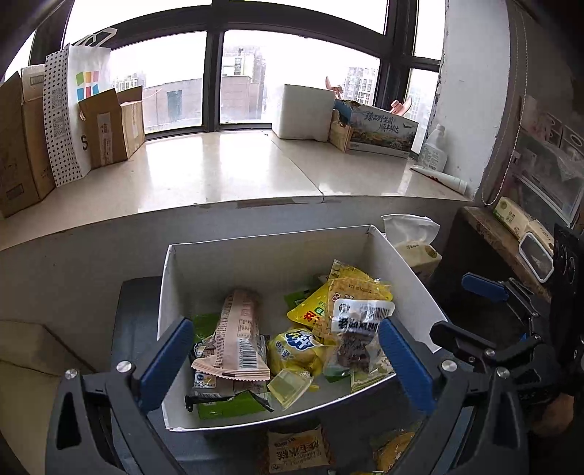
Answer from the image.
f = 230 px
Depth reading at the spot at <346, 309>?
24.1 centimeters
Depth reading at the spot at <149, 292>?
32.7 centimeters
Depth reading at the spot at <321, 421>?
21.4 centimeters
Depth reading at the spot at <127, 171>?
39.4 centimeters
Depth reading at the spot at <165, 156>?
46.7 centimeters
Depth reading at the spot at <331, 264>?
34.0 centimeters
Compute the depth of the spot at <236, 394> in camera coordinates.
17.9 centimeters
